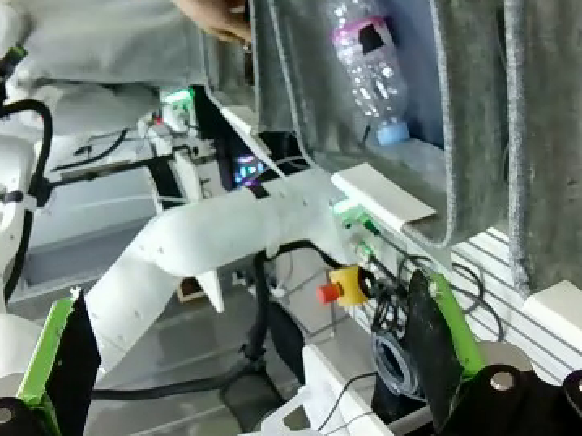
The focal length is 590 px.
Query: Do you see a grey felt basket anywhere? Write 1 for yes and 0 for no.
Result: 1
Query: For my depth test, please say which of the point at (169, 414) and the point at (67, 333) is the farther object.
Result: the point at (169, 414)
